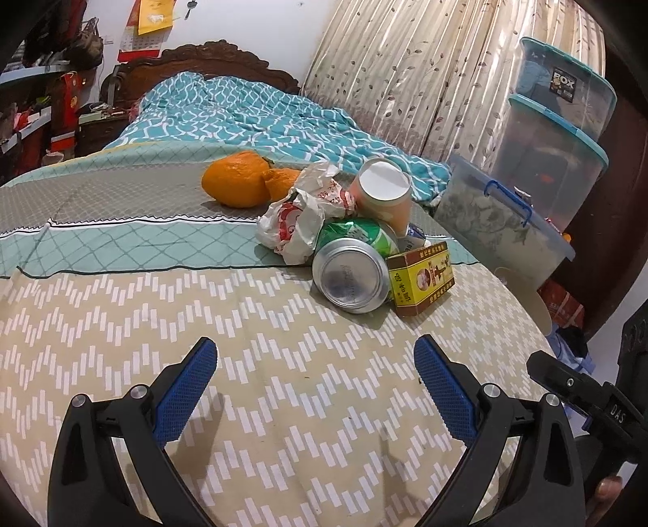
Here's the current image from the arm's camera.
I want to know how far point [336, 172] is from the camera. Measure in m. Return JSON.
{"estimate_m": 0.233}
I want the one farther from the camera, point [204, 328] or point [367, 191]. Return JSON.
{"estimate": "point [367, 191]"}
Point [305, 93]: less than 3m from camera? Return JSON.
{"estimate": true}
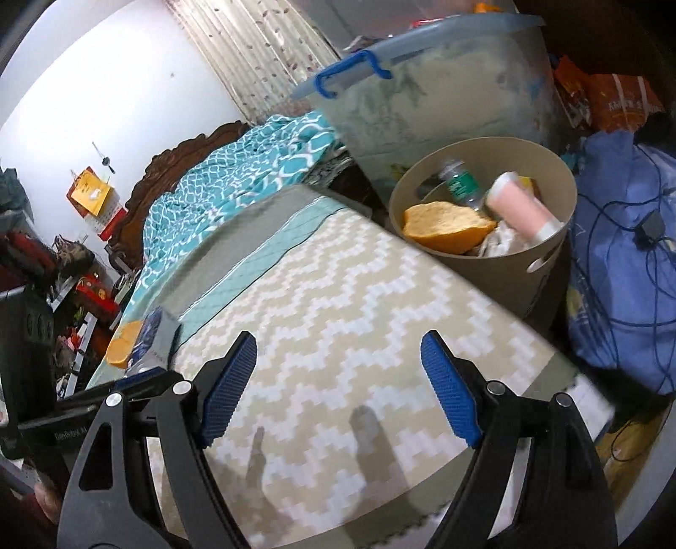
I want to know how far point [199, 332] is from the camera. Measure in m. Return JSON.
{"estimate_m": 0.303}
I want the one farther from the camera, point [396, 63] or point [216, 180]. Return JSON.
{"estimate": "point [216, 180]"}
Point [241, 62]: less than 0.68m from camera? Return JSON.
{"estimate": false}
